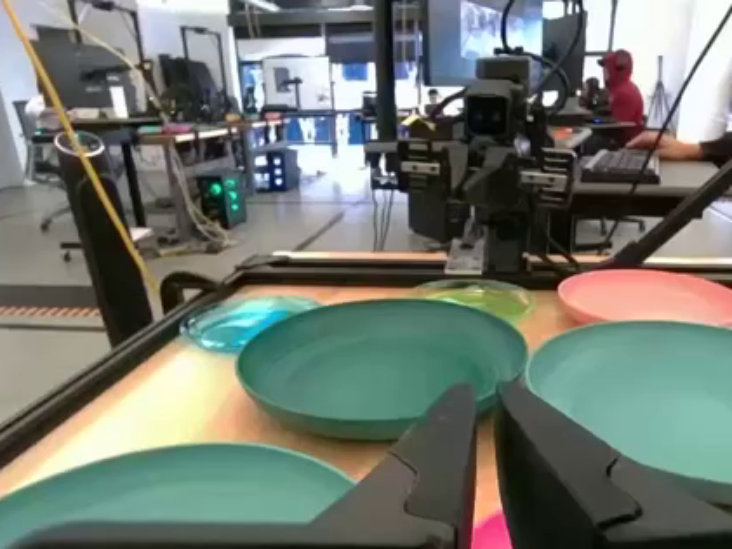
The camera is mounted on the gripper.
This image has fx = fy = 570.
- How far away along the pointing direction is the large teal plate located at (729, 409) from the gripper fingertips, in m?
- 0.302 meters
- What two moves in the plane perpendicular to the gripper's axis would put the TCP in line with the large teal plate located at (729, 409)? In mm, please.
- 228 millimeters right; 166 millimeters down
